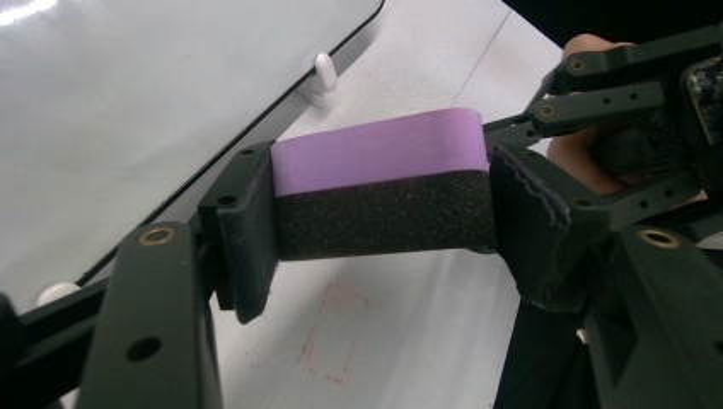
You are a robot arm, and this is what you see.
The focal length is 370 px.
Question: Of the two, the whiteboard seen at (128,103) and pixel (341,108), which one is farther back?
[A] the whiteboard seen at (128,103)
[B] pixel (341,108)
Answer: B

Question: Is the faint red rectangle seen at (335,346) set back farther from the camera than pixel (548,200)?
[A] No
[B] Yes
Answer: B

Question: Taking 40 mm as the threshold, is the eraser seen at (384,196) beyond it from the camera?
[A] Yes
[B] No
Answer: A

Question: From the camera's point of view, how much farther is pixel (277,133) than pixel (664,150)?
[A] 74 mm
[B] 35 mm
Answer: A

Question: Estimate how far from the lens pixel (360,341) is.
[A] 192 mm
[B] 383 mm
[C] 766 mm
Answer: A

